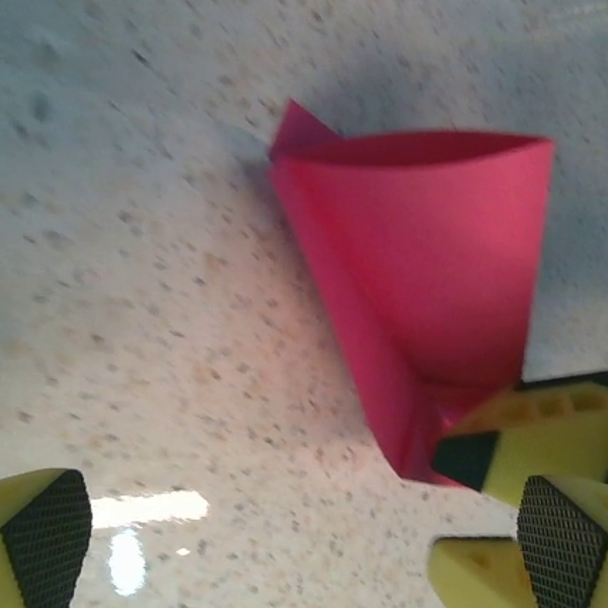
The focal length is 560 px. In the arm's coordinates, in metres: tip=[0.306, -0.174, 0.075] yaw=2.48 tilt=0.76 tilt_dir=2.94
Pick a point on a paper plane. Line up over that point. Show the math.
Paper plane: pixel (432, 266)
Going straight down, the gripper lands at: (140, 395)
Error right in the image ≈ 0.075 m
Error up in the image ≈ 0.031 m
Image right, in the arm's axes = (cos(yaw), sin(yaw)) = (cos(2.48), sin(2.48)) = (-0.789, 0.614)
Image up, in the arm's axes = (-sin(yaw), cos(yaw)) = (-0.614, -0.789)
Move = error right · image right + error up · image up = 0.075 · (-0.789, 0.614) + 0.031 · (-0.614, -0.789) = (-0.078, 0.022) m
Target = tip + move = (0.306, -0.174) + (-0.078, 0.022) = (0.228, -0.152) m
Length of the move = √((-0.078)² + 0.022²) = 0.081 m
Lined up before the move (within 0.02 m)? 0.081 ≥ 0.02, so no
